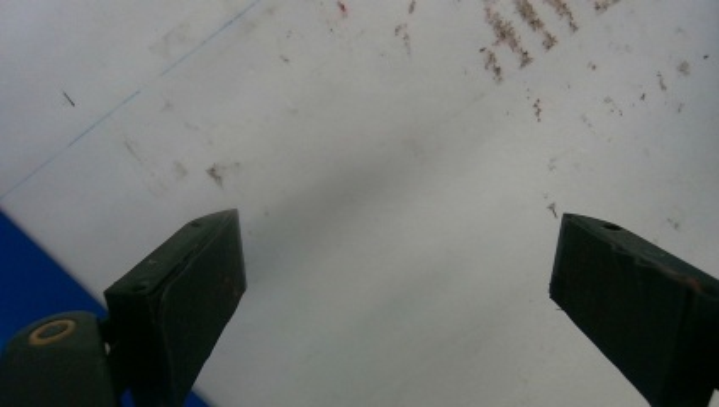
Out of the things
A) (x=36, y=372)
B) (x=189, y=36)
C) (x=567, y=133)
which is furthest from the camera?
(x=567, y=133)

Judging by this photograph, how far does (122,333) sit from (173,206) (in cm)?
10.0

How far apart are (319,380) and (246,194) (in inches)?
3.86

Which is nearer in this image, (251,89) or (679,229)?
(251,89)

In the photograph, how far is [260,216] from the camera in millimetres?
157

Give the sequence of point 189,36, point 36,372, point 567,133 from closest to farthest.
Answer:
point 36,372 → point 189,36 → point 567,133

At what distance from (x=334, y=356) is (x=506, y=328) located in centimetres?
8.5

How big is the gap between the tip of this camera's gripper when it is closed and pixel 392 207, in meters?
0.05

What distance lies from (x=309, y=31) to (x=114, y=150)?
0.293ft

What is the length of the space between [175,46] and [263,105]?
1.48 inches

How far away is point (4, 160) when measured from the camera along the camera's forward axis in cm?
14.1

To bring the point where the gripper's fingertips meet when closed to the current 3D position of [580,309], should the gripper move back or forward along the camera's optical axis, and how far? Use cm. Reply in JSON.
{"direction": "back", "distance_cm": 2.7}

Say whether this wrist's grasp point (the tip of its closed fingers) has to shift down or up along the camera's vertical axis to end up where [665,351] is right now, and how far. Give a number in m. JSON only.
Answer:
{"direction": "down", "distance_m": 0.019}

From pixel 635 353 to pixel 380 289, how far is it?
10.9cm

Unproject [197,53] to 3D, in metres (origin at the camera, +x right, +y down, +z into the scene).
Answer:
(-0.061, -0.056, 0.137)

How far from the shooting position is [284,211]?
6.20 inches

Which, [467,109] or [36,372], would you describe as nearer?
[36,372]

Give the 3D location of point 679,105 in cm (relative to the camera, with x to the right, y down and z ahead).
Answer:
(14.2, -4.4, 16.2)

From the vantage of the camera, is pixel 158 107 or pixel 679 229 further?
pixel 679 229

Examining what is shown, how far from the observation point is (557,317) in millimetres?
183

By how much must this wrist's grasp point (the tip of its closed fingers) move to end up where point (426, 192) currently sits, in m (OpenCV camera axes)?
(0.020, -0.013, 0.048)

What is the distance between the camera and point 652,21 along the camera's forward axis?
0.15 metres

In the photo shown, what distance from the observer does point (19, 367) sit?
5.3 centimetres

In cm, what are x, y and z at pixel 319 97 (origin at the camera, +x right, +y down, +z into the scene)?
(-1.6, -4.2, 14.6)

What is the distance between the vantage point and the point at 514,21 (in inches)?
5.73

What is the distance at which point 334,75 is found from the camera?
0.14m

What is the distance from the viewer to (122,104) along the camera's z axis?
0.14m
